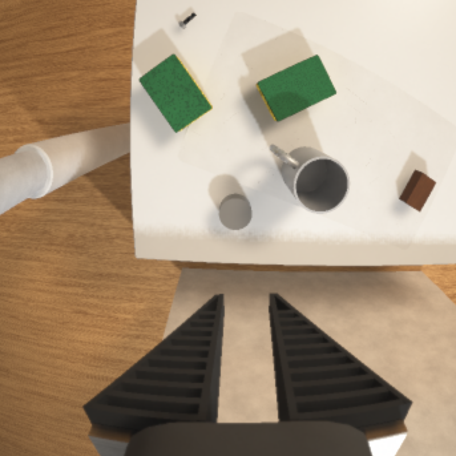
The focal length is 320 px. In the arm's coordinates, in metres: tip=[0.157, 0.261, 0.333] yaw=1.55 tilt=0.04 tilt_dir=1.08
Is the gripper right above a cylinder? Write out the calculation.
Cylinder: at (235, 212)
Going straight down, the gripper lands at: (236, 171)
Error right in the image ≈ -0.002 m
Error up in the image ≈ -0.054 m
Image right, in the arm's axes = (cos(yaw), sin(yaw)) = (cos(1.55), sin(1.55)) = (0.021, 1.000)
Image up, in the arm's axes = (-sin(yaw), cos(yaw)) = (-1.000, 0.021)
Move = error right · image right + error up · image up = -0.002 · (0.021, 1.000) + (-0.054) · (-1.000, 0.021) = (0.054, -0.003) m
Target = tip + move = (0.157, 0.261) + (0.054, -0.003) = (0.211, 0.258) m
Distance to move = √(0.054² + (-0.003)²) = 0.054 m
Lined up (within 0.02 m)? 0.054 ≥ 0.02, so no
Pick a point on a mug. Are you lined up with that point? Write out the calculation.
Mug: at (314, 178)
Going straight down, the gripper lands at: (236, 171)
Error right in the image ≈ 0.116 m
Error up in the image ≈ -0.012 m
Image right, in the arm's axes = (cos(yaw), sin(yaw)) = (cos(1.55), sin(1.55)) = (0.021, 1.000)
Image up, in the arm's axes = (-sin(yaw), cos(yaw)) = (-1.000, 0.021)
Move = error right · image right + error up · image up = 0.116 · (0.021, 1.000) + (-0.012) · (-1.000, 0.021) = (0.014, 0.116) m
Target = tip + move = (0.157, 0.261) + (0.014, 0.116) = (0.171, 0.377) m
Distance to move = √(0.014² + 0.116²) = 0.117 m
Lined up (within 0.02 m)? 0.117 ≥ 0.02, so no
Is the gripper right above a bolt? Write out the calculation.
Bolt: at (186, 21)
Going straight down, the gripper lands at: (236, 171)
Error right in the image ≈ -0.065 m
Error up in the image ≈ 0.221 m
Image right, in the arm's axes = (cos(yaw), sin(yaw)) = (cos(1.55), sin(1.55)) = (0.021, 1.000)
Image up, in the arm's axes = (-sin(yaw), cos(yaw)) = (-1.000, 0.021)
Move = error right · image right + error up · image up = -0.065 · (0.021, 1.000) + 0.221 · (-1.000, 0.021) = (-0.222, -0.060) m
Target = tip + move = (0.157, 0.261) + (-0.222, -0.060) = (-0.065, 0.201) m
Distance to move = √((-0.222)² + (-0.060)²) = 0.230 m
Lined up (within 0.02 m)? 0.230 ≥ 0.02, so no
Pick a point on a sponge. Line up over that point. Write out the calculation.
Sponge: at (176, 93)
Going straight down, the gripper lands at: (236, 171)
Error right in the image ≈ -0.077 m
Error up in the image ≈ 0.115 m
Image right, in the arm's axes = (cos(yaw), sin(yaw)) = (cos(1.55), sin(1.55)) = (0.021, 1.000)
Image up, in the arm's axes = (-sin(yaw), cos(yaw)) = (-1.000, 0.021)
Move = error right · image right + error up · image up = -0.077 · (0.021, 1.000) + 0.115 · (-1.000, 0.021) = (-0.117, -0.075) m
Target = tip + move = (0.157, 0.261) + (-0.117, -0.075) = (0.040, 0.186) m
Distance to move = √((-0.117)² + (-0.075)²) = 0.139 m
Already lined up (within 0.02 m)? 0.139 ≥ 0.02, so no
